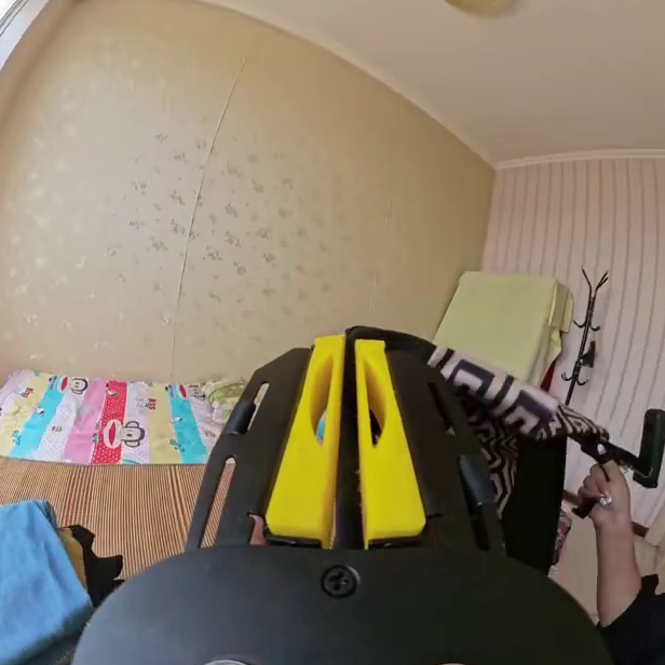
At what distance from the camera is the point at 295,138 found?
176.7 cm

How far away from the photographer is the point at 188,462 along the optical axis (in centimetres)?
104.9

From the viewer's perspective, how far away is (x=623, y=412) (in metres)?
1.552

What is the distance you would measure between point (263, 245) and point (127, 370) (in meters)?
1.142

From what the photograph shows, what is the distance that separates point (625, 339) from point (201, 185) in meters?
3.066

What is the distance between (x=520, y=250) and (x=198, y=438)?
280.7 centimetres

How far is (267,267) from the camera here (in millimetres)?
1896

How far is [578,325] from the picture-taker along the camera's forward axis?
72.75 inches

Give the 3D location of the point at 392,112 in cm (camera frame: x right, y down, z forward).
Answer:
(43.6, -171.3, 198.5)

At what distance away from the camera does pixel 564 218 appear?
6.542 ft

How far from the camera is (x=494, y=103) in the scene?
1725mm

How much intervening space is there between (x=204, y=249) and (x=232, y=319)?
45.8 cm

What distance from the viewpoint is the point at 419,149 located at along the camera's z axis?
2.152 metres

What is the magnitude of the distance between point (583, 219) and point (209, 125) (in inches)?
110.79

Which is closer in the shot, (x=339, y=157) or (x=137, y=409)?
(x=137, y=409)

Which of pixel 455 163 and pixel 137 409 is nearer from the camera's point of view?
pixel 137 409

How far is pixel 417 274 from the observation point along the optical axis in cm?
240.0

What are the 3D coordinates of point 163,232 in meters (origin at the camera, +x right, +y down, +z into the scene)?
(-0.989, -0.582, 1.580)

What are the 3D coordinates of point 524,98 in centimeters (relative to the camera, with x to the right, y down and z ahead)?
(135.5, -173.1, 154.8)

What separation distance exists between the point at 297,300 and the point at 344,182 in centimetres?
88.5
